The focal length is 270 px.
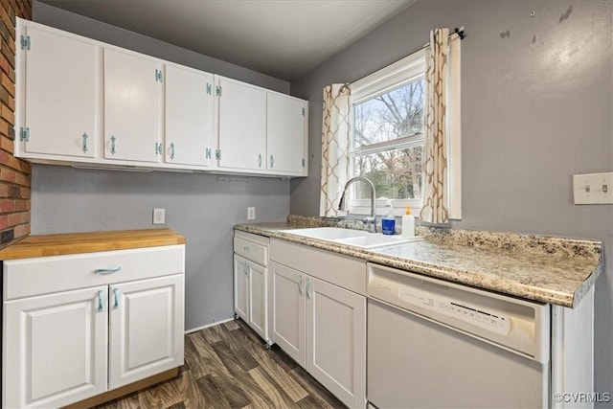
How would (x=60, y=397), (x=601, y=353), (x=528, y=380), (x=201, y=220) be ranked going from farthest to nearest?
1. (x=201, y=220)
2. (x=60, y=397)
3. (x=601, y=353)
4. (x=528, y=380)

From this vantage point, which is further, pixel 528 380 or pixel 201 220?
pixel 201 220

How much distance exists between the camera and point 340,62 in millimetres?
2246

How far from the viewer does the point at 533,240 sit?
3.86ft

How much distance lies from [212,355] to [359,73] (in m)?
2.35

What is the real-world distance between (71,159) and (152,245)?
682mm

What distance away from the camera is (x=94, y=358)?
1.41 m

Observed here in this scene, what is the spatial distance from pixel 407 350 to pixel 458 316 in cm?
28

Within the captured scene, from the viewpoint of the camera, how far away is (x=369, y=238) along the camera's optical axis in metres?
1.81

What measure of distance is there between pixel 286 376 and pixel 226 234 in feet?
4.14

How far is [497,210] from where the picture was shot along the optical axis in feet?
4.29

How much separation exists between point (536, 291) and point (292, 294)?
125cm

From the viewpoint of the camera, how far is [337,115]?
7.17ft

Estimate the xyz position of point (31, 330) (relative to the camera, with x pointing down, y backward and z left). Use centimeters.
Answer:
(59, -126, 129)

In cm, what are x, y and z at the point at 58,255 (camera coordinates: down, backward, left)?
(25, -131, 120)

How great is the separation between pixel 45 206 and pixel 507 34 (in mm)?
2765

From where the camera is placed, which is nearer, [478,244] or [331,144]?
[478,244]

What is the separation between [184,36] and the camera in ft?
6.79

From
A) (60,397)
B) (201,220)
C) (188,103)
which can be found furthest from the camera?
(201,220)

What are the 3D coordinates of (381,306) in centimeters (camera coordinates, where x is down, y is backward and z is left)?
(44, -116, -32)

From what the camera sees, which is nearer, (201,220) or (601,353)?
(601,353)

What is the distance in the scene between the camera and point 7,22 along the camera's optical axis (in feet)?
4.25

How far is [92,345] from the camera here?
4.60 feet
